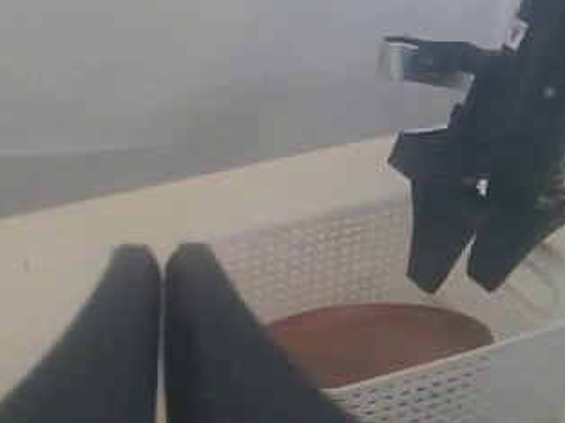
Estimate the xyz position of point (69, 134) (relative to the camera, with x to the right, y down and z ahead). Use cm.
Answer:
(-21.4, -7.6, 88.4)

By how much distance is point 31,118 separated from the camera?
2.809 feet

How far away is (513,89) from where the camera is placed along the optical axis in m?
0.46

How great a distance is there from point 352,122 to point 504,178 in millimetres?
585

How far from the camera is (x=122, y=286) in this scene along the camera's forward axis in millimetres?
107

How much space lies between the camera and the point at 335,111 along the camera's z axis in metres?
1.04

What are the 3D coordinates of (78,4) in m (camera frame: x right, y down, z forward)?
(-0.193, -0.196, 0.821)

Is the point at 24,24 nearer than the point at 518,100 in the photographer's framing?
No

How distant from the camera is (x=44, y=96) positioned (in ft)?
2.79

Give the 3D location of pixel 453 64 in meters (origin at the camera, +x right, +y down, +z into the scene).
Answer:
(0.089, -0.077, 0.475)

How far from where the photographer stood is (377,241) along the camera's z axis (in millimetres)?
587

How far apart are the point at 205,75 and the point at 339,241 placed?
1.336 ft

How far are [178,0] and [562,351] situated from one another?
20.62 inches

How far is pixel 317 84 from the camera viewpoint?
1.01m

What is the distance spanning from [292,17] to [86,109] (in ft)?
0.80

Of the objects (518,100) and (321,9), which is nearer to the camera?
(518,100)

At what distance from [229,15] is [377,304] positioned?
421 mm

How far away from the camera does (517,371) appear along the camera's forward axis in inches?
19.21

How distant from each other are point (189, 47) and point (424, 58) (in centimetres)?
46.6

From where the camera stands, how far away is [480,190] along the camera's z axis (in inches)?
19.02
